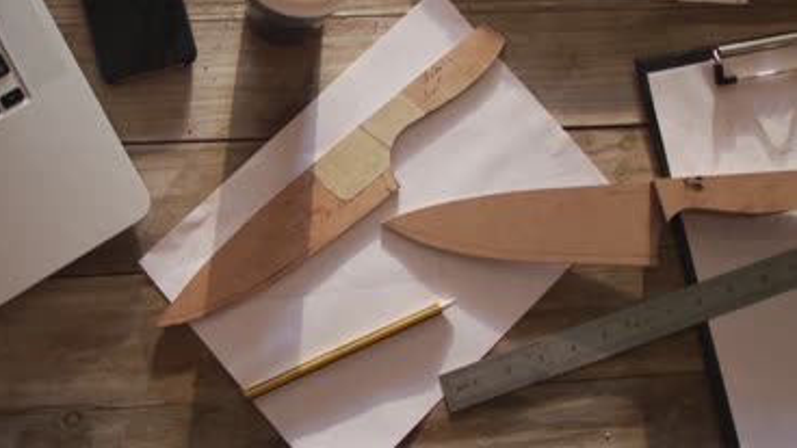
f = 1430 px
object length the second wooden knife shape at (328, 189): 32.1 centimetres
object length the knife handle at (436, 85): 11.9 centimetres
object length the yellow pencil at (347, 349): 16.1 centimetres
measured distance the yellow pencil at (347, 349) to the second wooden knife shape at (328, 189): 11.6 centimetres
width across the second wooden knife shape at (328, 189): 4.9 centimetres
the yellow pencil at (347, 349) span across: 0.8 centimetres
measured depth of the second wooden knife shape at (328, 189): 102.9 centimetres
